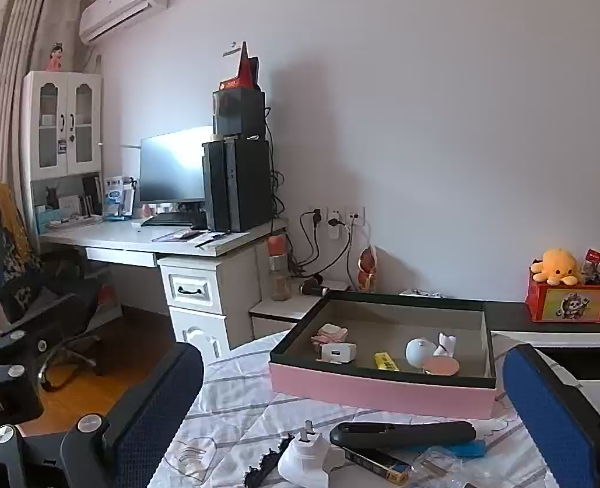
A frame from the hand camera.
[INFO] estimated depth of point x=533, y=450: 0.27 metres.
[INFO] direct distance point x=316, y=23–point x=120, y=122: 1.42 metres.
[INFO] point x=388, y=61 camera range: 1.34 metres.
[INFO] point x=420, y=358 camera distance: 0.44 metres.
